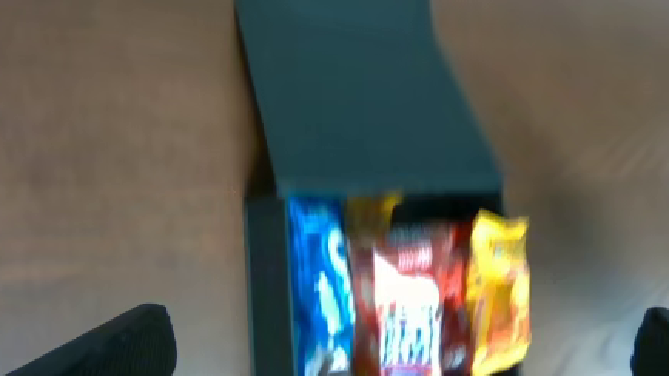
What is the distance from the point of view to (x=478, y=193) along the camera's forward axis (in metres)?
0.41

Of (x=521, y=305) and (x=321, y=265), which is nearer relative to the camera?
(x=321, y=265)

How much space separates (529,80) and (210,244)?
1.314 feet

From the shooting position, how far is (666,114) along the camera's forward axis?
2.275ft

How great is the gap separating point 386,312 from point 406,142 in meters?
0.14

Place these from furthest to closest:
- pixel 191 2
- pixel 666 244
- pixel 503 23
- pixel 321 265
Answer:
pixel 666 244
pixel 503 23
pixel 191 2
pixel 321 265

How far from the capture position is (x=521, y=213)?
53.6 cm

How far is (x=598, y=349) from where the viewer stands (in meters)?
0.57

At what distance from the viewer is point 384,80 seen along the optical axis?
16.91 inches

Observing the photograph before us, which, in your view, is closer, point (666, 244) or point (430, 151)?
point (430, 151)

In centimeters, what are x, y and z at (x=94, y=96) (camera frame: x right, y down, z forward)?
(-16.3, -6.4, 36.3)

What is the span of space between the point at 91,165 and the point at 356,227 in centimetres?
19.2

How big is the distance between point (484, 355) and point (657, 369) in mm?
313

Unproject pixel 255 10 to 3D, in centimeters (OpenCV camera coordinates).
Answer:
(-6.5, -14.8, 41.8)

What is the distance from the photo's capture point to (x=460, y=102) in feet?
1.48

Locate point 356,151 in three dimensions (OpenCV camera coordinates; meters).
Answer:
(0.017, -0.027, 0.369)

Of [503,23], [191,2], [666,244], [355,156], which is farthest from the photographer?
[666,244]

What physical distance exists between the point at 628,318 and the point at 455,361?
0.36 meters

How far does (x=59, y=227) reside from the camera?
34.9 cm

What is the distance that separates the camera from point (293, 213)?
333 mm

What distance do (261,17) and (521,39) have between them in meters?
0.32

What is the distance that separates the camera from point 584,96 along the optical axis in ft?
1.99
